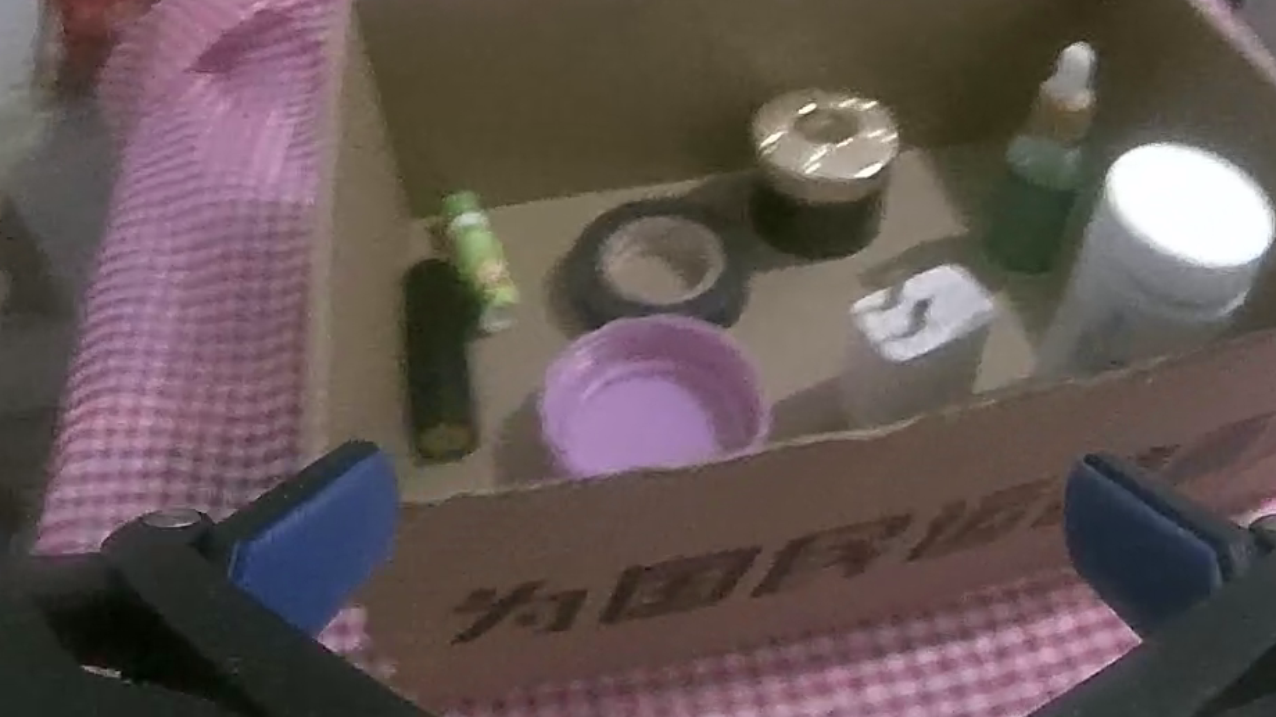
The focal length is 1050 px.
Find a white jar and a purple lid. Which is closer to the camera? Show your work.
White jar: pixel (1179, 235), depth ≈ 26.3 cm
Purple lid: pixel (655, 391), depth ≈ 34.6 cm
Compare the depths: 26.3 < 34.6
Closer to the camera: white jar
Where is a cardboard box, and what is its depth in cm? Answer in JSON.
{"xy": [570, 85], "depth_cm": 39.3}
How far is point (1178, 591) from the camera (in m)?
0.100
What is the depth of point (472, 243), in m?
0.384
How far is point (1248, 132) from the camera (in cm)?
33.6
